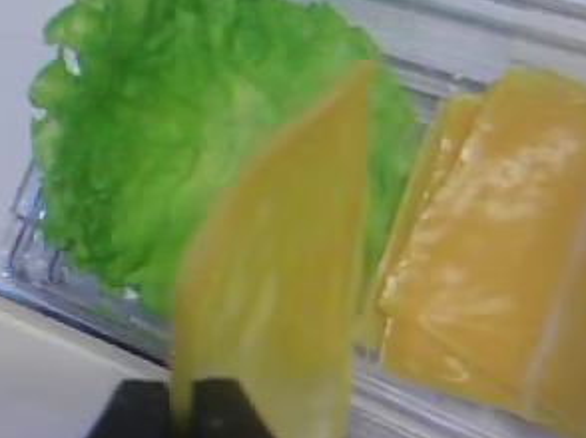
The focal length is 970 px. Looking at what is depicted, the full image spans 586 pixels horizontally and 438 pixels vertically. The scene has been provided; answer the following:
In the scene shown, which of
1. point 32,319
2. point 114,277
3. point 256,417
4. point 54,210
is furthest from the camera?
point 32,319

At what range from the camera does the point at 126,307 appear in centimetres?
31.8

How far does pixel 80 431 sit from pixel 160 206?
0.323ft

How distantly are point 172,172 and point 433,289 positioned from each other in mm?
95

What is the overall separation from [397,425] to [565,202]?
0.282ft

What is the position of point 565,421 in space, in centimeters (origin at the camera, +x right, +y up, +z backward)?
(7.2, -5.5, -27.1)

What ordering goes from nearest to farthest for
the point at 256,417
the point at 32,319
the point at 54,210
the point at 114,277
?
the point at 256,417
the point at 54,210
the point at 114,277
the point at 32,319

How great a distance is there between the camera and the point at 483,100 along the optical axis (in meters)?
0.30

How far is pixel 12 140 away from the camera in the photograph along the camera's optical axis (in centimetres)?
39.5

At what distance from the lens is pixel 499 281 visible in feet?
0.95

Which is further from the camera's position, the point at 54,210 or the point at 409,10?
the point at 409,10

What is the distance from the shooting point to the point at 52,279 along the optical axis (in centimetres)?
31.4

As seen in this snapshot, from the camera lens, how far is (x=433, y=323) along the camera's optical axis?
0.29 metres

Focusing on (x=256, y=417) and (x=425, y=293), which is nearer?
(x=256, y=417)

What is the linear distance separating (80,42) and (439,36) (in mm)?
116

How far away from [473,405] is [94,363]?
0.14 meters

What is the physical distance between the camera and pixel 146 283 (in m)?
0.32

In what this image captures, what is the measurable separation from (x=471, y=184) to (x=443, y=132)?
0.02 metres

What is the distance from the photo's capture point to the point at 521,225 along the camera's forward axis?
28.9cm

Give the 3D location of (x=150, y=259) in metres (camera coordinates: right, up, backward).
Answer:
(-0.048, -0.014, -0.324)

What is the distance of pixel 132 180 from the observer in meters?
0.32

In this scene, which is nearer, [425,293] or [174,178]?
[425,293]

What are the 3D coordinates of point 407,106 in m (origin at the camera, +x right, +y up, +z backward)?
(0.036, 0.036, -0.318)
